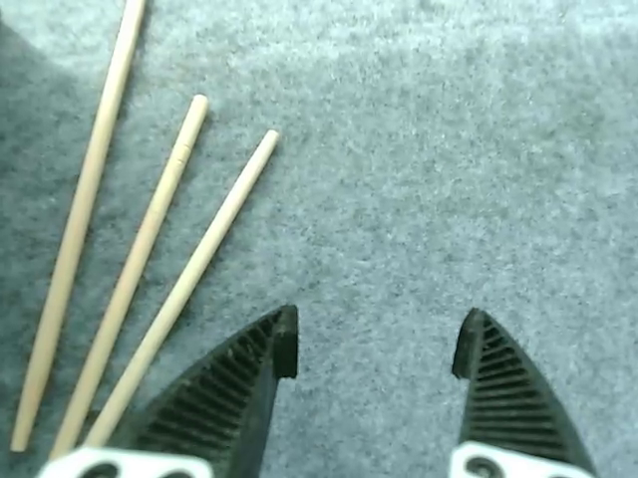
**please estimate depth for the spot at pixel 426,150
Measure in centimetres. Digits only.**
17.5

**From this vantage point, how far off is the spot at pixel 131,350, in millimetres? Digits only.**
141

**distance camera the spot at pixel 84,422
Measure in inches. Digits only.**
5.3

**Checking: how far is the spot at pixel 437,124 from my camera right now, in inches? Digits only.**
7.0

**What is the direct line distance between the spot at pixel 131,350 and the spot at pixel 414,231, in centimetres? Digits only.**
10.4

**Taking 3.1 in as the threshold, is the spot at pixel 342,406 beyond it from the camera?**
yes

